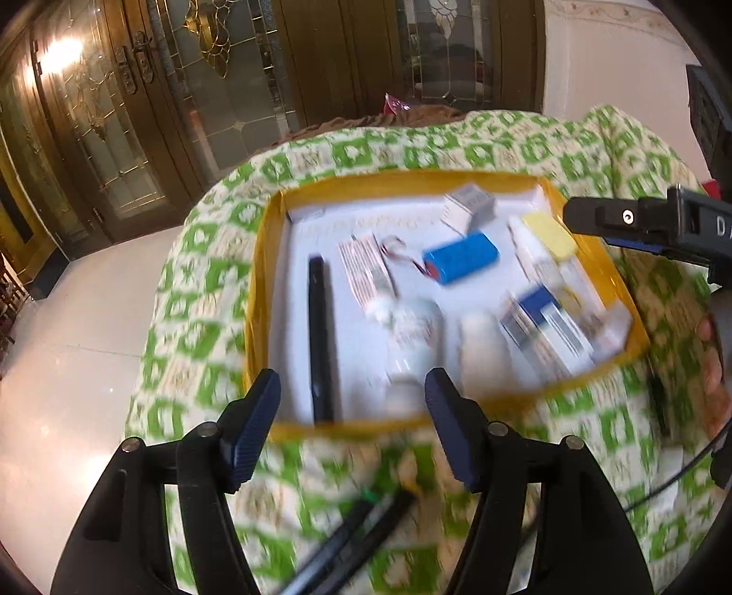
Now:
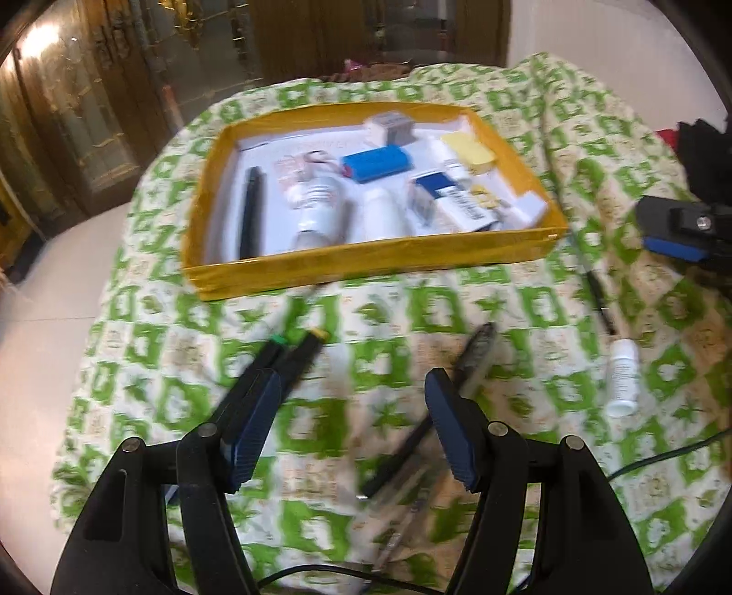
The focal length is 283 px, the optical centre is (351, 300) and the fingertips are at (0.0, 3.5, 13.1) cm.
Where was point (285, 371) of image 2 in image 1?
[379, 528]
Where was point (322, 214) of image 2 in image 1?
[420, 356]
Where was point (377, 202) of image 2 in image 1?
[481, 337]
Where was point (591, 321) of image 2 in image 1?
[651, 433]
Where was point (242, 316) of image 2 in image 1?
[324, 466]
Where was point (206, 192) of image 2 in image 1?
[260, 291]
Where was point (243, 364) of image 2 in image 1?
[331, 520]
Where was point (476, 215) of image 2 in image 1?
[577, 346]
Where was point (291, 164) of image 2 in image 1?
[360, 255]
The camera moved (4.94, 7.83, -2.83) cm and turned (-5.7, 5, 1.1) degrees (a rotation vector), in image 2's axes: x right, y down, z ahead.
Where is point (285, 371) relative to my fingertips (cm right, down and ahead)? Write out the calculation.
Match in image 1: (379, 528)
Lens distortion: too large to triangulate
Estimated depth ≈ 17.0 cm
Right of the camera ≈ -4.2 cm
Down from the camera ≈ 4.5 cm
Offset = (right, down, depth) - fingertips = (-4.2, 4.5, 17.0) - (0.0, 3.5, 13.1) = (-4.2, 1.0, 3.9) cm
Between the fingers? no
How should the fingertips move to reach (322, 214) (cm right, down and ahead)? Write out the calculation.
Match in image 1: (420, 356)
Lens distortion: small
Without the rotation = (420, 356) rotated by (5.7, -5, -1.1) degrees = (394, 325)
Disparity in y = 325 - 214 = 111 px
Pixels from centre = 325 - 300 = 25 px
Depth = (focal length × move down - pixels from centre × move ahead) / disparity = (283 × 7.83 - 25 × (-2.83)) / 111 = (2215.89 - (-70.75)) / 111 = 2286.64 / 111 = 20.6 cm
Right of the camera ≈ -2.2 cm
Down from the camera ≈ -6.4 cm
Offset = (right, down, depth) - fingertips = (-2.2, -6.4, 20.6) - (0.0, 3.5, 13.1) = (-2.2, -9.9, 7.5) cm
Between the fingers? no
